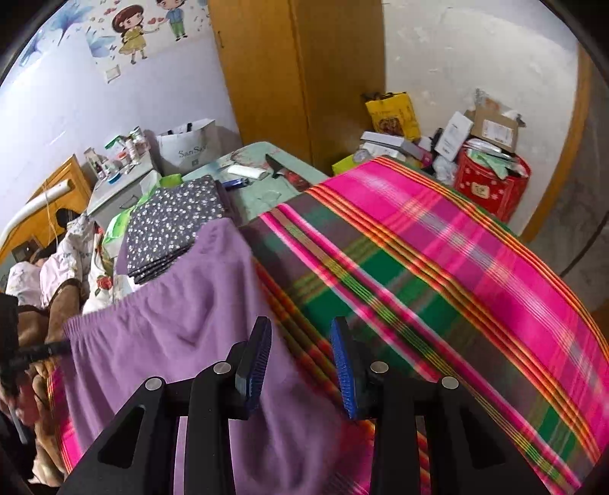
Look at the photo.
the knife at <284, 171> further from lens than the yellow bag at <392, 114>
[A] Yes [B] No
B
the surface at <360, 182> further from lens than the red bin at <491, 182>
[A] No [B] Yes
A
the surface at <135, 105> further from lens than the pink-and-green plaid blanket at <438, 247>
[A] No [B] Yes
B
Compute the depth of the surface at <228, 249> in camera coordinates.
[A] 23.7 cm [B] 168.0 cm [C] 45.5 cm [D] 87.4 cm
A
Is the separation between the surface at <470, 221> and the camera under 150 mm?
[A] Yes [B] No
B
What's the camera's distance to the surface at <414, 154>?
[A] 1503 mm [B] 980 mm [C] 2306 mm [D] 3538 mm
B
